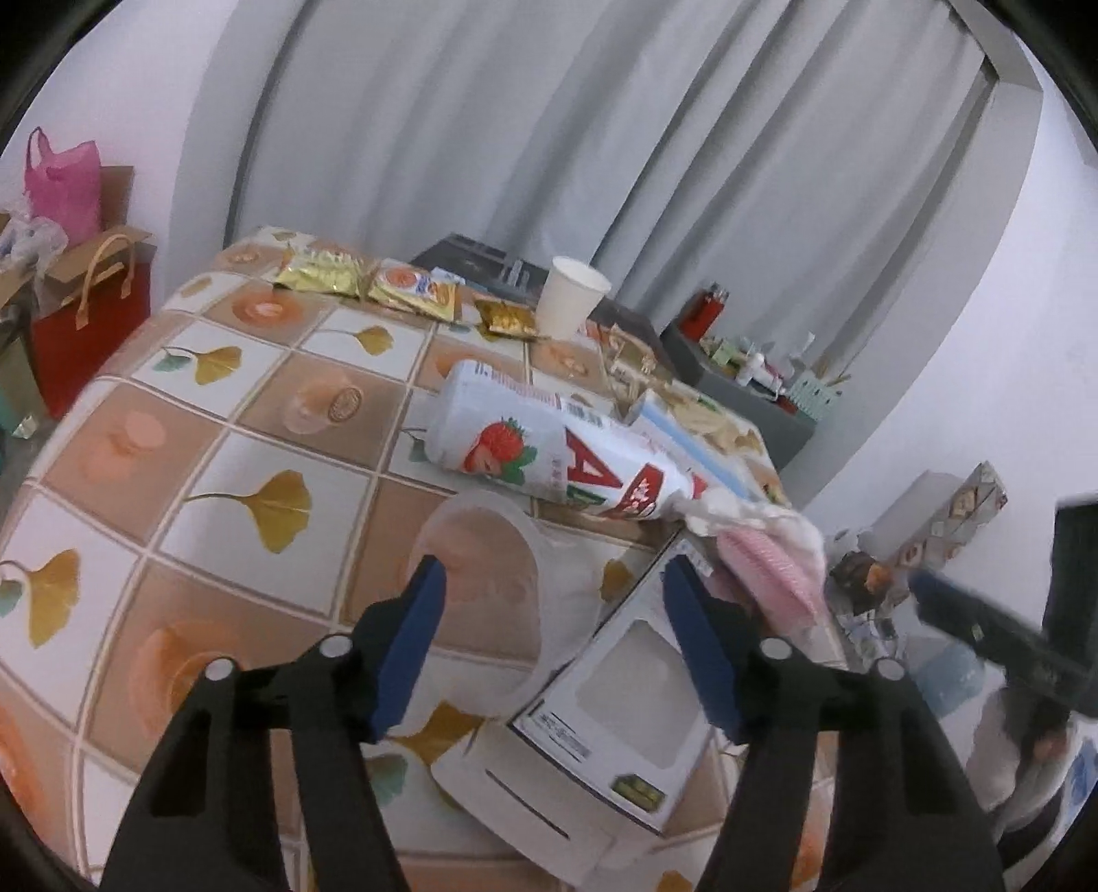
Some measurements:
The real width of the white paper cup at 574,289 is roughly 0.06 meters.
